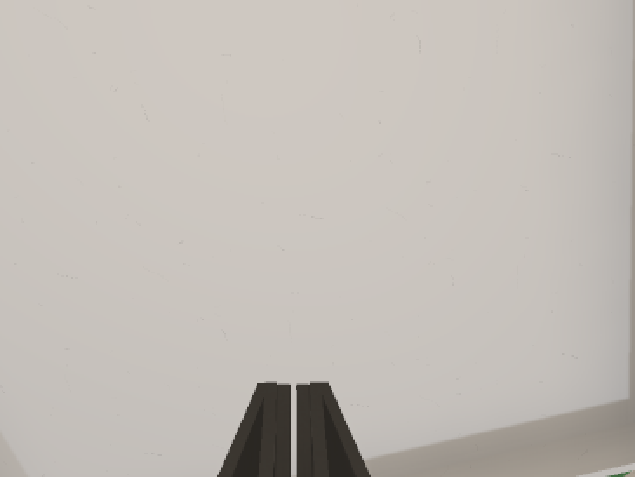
The distance between the lens and the tray @ (x=225, y=197) is 217 mm.
Of the spot at pixel (x=291, y=79) and the spot at pixel (x=381, y=373), the one farther from the camera is the spot at pixel (x=381, y=373).
Comparing how far the spot at pixel (x=298, y=14) and the spot at pixel (x=87, y=437) are from the camera, the nearer is the spot at pixel (x=298, y=14).
In camera coordinates, the spot at pixel (x=381, y=26) has a depth of 195 mm.
Measured from the camera, the spot at pixel (x=86, y=364) is 243 mm away.
The spot at pixel (x=193, y=451) sits 269 mm from the camera.
Straight-line distance, the spot at pixel (x=381, y=373) to the tray @ (x=225, y=197): 104 mm.
